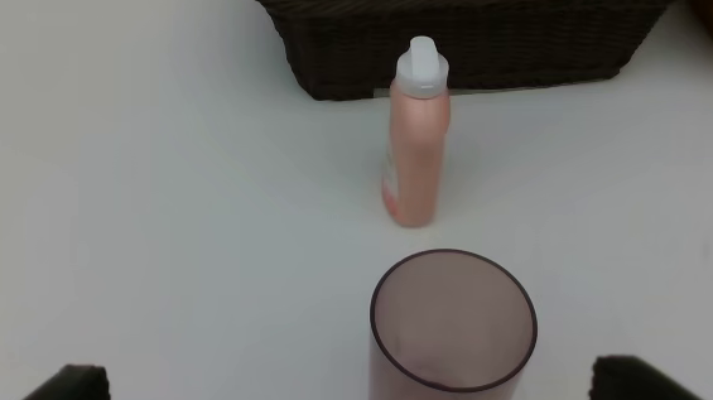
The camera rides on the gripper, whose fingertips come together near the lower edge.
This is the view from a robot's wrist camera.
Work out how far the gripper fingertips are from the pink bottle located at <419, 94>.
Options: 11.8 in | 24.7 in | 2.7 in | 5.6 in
11.8 in
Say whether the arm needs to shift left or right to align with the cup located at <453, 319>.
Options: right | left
right
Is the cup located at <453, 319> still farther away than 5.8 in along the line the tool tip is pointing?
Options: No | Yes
Yes
